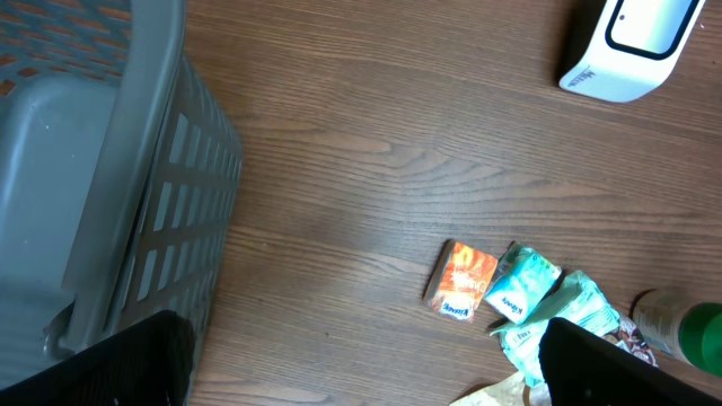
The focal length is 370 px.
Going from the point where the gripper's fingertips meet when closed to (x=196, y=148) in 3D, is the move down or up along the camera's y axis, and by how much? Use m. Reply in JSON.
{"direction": "up", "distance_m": 0.067}

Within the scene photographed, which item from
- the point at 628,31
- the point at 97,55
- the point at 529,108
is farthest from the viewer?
the point at 529,108

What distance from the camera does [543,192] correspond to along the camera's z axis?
0.414 metres

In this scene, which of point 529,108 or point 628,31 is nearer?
point 628,31

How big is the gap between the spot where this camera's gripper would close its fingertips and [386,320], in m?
0.324

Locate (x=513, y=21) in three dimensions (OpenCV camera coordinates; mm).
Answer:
(174, -209, 417)

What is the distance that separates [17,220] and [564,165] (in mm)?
579

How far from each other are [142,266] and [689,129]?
1.836 ft

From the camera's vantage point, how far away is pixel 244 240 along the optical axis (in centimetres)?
39.9

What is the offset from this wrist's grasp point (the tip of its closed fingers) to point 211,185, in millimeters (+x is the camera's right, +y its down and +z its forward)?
(-113, -48, 181)

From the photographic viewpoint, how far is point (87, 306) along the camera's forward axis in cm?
11.4

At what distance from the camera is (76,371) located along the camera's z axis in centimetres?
6.2

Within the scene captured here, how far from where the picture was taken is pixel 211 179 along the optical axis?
10.76 inches

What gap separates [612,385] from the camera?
0.070m

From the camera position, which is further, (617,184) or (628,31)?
(617,184)

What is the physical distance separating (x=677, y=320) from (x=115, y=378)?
466 millimetres

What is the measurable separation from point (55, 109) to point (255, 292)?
273 millimetres

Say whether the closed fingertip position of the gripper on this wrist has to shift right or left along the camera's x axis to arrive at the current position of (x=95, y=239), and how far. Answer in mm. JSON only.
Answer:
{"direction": "left", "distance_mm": 83}

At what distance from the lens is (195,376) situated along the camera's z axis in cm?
39.2

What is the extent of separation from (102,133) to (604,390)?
44.3 centimetres

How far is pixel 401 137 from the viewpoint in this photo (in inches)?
16.08

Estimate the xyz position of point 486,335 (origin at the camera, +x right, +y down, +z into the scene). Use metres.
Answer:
(0.139, 0.147, 0.408)

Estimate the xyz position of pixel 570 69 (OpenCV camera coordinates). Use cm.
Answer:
(21.9, -14.2, 38.3)

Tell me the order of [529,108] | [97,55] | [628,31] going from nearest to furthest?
[97,55] < [628,31] < [529,108]

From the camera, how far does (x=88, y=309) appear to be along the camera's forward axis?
114 millimetres

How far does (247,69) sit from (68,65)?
16.1 cm
